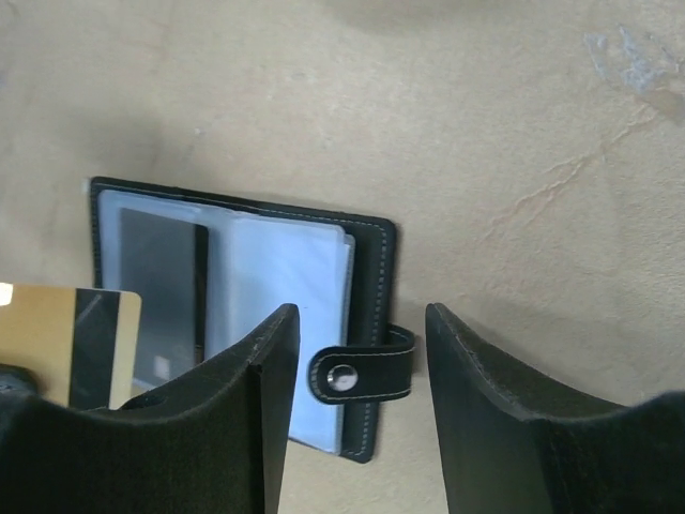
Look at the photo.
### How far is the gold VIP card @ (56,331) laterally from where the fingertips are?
Left by 97 millimeters.

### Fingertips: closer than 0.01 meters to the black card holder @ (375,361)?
No.

